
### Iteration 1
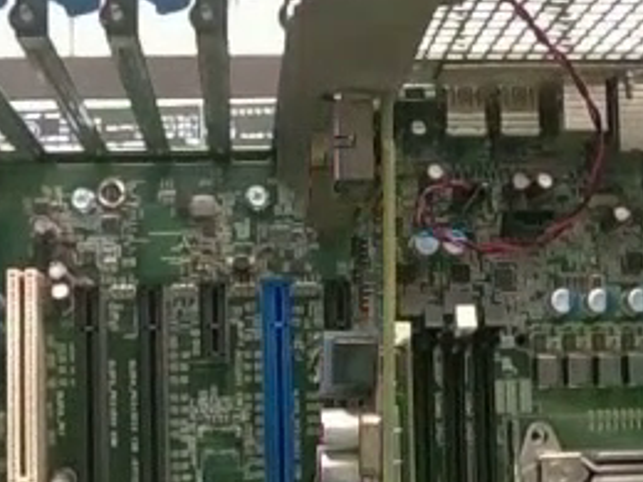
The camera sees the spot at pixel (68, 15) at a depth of 8.9 inches.
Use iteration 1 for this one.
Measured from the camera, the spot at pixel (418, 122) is 13.1 inches away.

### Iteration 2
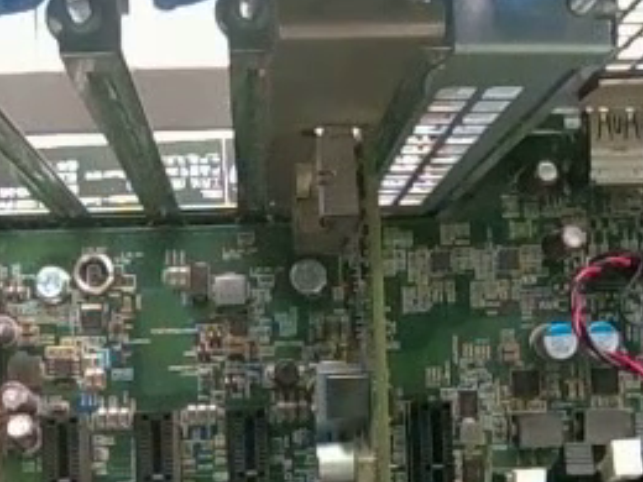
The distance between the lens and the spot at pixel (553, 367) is 8.9 inches.
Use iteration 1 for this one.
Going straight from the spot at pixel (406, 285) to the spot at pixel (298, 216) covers 1.7 inches.
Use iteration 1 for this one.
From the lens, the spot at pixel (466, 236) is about 13.1 inches away.
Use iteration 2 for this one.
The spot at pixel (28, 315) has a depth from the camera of 8.6 inches.
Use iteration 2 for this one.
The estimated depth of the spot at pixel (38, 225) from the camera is 8.8 inches.
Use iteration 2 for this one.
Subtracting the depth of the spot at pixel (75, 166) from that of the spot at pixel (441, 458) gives 1.6 inches.
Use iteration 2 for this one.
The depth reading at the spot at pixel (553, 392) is 8.9 inches.
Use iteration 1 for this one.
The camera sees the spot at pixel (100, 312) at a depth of 12.6 inches.
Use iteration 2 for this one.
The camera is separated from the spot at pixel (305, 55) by 4.7 inches.
